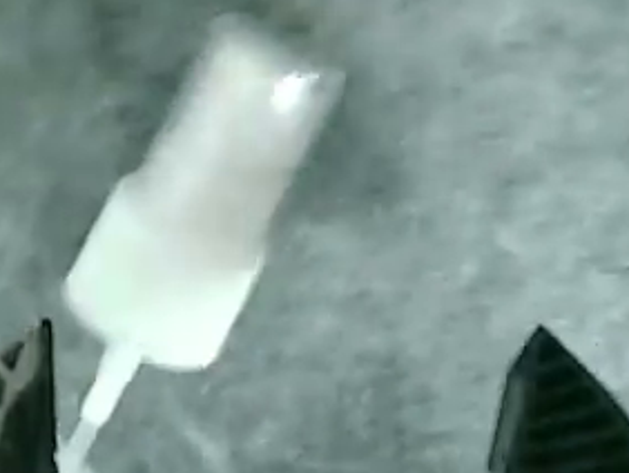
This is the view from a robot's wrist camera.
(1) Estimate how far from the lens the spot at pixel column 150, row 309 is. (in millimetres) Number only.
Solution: 138
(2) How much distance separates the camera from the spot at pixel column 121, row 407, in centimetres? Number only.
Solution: 16.8
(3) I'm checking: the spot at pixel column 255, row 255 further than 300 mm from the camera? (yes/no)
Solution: no
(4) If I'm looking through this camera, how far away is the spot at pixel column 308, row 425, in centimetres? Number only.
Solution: 17.2
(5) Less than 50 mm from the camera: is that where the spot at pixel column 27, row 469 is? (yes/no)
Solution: no
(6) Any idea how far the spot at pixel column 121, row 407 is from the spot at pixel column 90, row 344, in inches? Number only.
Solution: 0.5
